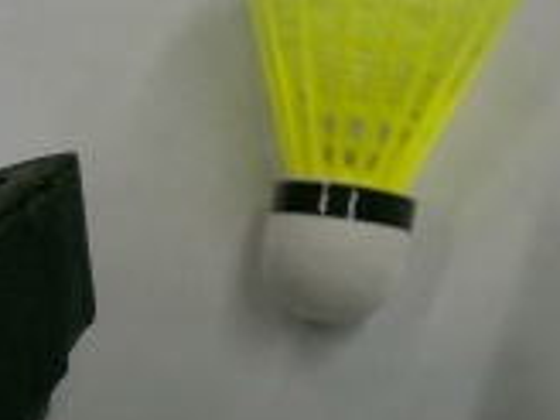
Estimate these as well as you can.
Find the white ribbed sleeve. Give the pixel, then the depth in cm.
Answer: Not found.
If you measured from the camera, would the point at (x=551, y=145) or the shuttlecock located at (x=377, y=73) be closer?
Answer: The shuttlecock located at (x=377, y=73).
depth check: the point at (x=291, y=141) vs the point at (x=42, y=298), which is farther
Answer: The point at (x=291, y=141).
